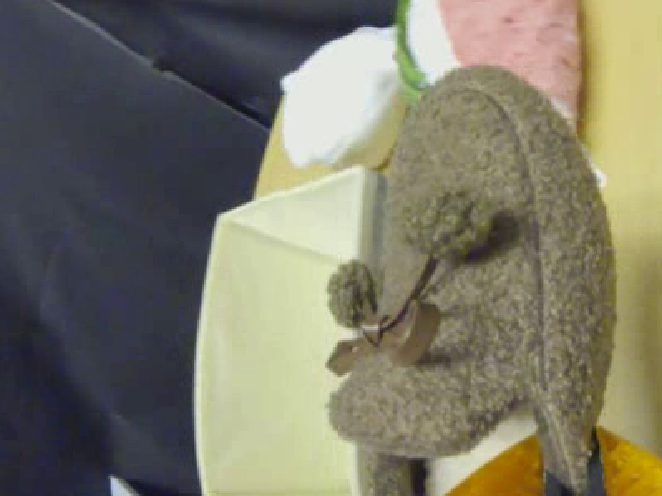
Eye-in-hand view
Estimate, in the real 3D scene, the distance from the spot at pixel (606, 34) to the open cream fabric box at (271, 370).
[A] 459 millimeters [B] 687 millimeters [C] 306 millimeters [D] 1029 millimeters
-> A
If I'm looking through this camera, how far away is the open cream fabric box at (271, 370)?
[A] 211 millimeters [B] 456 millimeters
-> B
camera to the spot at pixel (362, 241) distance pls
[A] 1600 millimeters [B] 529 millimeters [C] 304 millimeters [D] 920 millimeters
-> C
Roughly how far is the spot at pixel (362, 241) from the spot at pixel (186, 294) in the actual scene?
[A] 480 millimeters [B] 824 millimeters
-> B
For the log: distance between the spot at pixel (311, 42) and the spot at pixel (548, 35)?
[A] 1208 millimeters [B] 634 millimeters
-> B
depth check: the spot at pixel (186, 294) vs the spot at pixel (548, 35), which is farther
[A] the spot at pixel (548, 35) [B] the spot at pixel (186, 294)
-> B
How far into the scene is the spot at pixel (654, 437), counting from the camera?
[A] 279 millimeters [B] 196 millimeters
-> A
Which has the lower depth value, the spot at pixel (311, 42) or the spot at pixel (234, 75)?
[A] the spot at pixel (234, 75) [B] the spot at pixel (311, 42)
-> B
